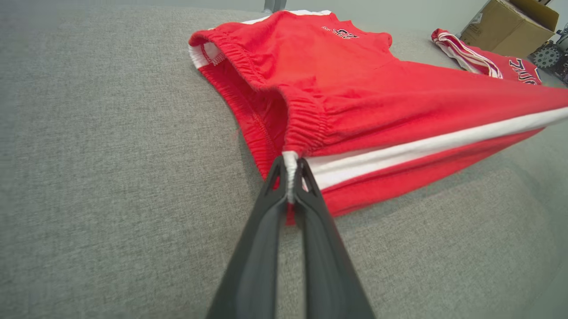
Prompt: Of the spot at pixel (x=505, y=175) and the spot at pixel (x=77, y=298), which is a longer way from the camera?
(A) the spot at pixel (x=505, y=175) (B) the spot at pixel (x=77, y=298)
Response: (A) the spot at pixel (x=505, y=175)

Prompt: The cardboard box at (x=506, y=24): less than 1900 mm from camera?
(A) No (B) Yes
Response: (B) Yes

Prompt: Please determine how far apart the spot at pixel (x=389, y=231) and the cardboard box at (x=506, y=24) are.
(A) 2278 mm (B) 1282 mm (C) 721 mm
Response: (B) 1282 mm

Prompt: Would the spot at pixel (x=519, y=243) be more than 400 mm from the camera in this shot?
(A) Yes (B) No
Response: (B) No

Prompt: Is the spot at pixel (x=381, y=238) nearer to the camera than the spot at pixel (x=60, y=201), or the other way round?
(A) the spot at pixel (x=381, y=238) (B) the spot at pixel (x=60, y=201)
Response: (B) the spot at pixel (x=60, y=201)

